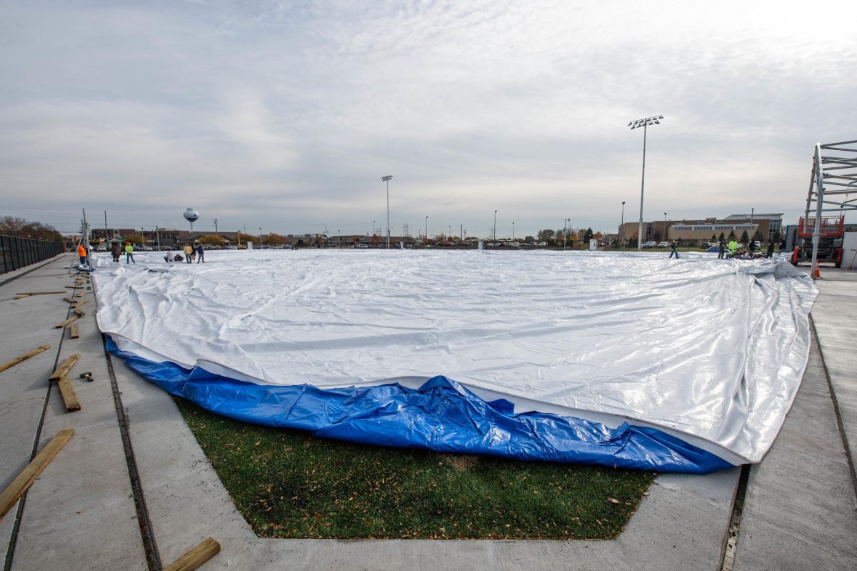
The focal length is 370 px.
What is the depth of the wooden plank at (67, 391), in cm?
385.6
